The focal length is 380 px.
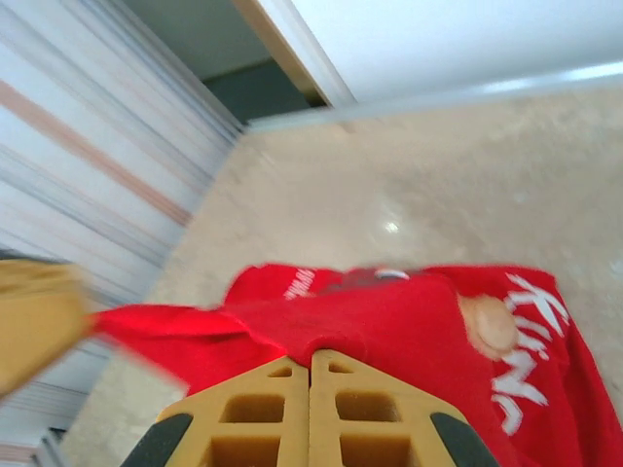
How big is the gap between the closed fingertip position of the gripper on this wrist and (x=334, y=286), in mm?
399

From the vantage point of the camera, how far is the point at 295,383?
2.93 inches

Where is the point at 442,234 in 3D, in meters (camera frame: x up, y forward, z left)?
(-0.005, 0.452, -0.157)

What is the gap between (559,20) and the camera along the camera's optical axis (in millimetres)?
484

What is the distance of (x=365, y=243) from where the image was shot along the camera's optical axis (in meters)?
0.512

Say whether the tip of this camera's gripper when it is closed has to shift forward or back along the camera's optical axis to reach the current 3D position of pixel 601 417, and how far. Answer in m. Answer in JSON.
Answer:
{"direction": "forward", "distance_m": 0.186}

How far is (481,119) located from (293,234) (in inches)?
12.31

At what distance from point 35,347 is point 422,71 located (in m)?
0.667

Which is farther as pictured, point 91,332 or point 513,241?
point 513,241

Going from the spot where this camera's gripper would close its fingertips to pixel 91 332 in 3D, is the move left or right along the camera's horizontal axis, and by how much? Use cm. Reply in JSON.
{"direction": "left", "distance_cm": 8.5}

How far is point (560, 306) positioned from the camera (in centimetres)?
32.6

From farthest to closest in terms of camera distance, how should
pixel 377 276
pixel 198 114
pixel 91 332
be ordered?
pixel 198 114
pixel 377 276
pixel 91 332

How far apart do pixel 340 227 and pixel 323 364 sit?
1.558 feet

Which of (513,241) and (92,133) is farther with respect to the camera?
(92,133)

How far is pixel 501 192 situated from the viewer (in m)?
0.437

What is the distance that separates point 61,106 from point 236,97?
8.100 ft

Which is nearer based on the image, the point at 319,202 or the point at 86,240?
the point at 319,202

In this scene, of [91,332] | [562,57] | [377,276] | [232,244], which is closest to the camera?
[91,332]

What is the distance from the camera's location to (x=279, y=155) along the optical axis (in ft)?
2.456

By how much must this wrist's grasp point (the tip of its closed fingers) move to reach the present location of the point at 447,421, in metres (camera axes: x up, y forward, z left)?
(0.003, -0.032, -0.022)

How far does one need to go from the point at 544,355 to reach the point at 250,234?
1.554 feet

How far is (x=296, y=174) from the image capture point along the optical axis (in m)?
0.683

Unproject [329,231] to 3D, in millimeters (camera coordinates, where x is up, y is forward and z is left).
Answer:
(0, 564, -30)

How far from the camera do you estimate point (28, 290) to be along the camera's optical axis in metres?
0.142

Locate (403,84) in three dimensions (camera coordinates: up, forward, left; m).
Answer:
(0.268, 0.695, -0.172)

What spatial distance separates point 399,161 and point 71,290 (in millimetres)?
482

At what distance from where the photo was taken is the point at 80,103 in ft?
2.307
